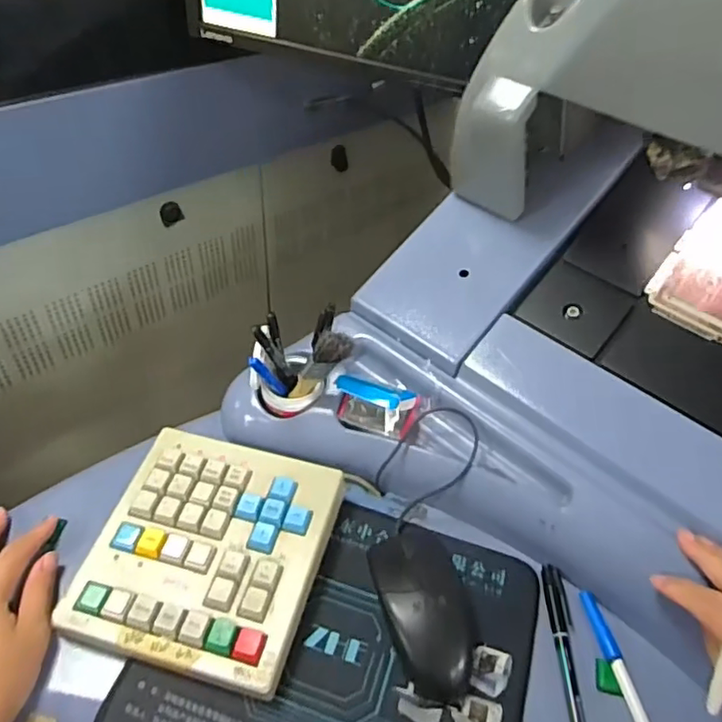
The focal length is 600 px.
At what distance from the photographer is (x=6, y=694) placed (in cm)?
40.0

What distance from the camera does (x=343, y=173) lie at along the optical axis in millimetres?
1101

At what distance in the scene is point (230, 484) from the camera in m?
0.480

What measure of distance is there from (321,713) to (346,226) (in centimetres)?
92.4

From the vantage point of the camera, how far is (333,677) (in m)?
0.421

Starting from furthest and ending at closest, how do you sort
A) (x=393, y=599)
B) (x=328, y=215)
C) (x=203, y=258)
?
1. (x=328, y=215)
2. (x=203, y=258)
3. (x=393, y=599)

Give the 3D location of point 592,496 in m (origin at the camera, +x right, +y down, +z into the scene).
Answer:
(0.172, 0.099, 0.449)

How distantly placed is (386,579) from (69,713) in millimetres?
222

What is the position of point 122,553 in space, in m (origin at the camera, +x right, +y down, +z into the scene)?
(-0.171, 0.137, 0.454)

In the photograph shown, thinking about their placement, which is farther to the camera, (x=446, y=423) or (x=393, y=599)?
(x=446, y=423)

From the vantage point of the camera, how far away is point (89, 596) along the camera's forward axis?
43.3cm

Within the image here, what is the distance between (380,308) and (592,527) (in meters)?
0.255

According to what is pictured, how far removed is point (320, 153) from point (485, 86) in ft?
1.954

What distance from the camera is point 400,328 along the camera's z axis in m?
0.550

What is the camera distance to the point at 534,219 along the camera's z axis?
22.26 inches

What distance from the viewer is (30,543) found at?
0.463m

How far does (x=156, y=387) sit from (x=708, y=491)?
88.2cm

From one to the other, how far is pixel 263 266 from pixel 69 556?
0.694m

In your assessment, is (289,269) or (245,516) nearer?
(245,516)

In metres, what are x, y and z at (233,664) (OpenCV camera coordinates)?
(-0.081, 0.193, 0.407)

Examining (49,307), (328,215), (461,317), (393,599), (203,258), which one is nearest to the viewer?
(393,599)

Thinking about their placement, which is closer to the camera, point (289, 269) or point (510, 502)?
point (510, 502)

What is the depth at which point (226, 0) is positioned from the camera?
63.3 centimetres
